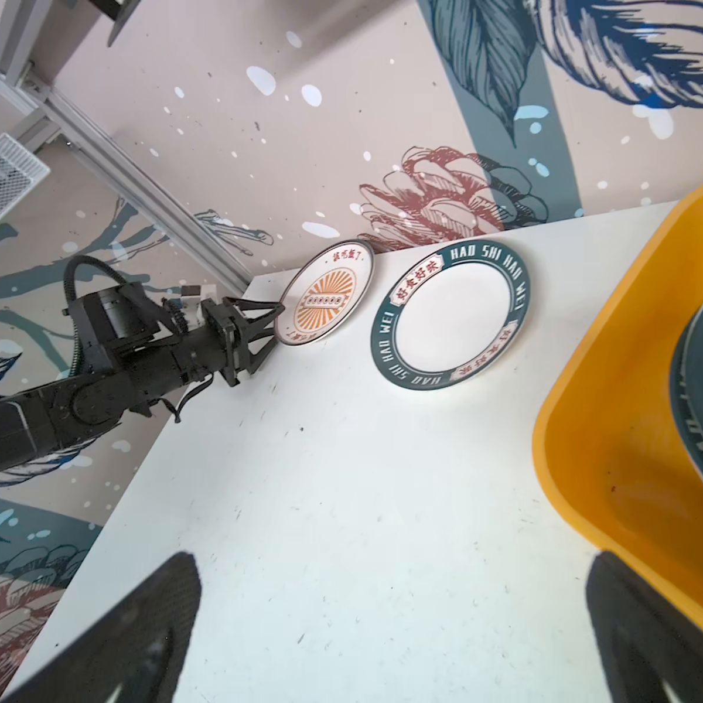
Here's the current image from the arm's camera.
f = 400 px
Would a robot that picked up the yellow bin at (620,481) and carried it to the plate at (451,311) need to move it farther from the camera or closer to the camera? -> farther
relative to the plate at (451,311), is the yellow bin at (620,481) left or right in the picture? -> right
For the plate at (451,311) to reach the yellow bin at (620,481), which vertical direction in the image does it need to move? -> down
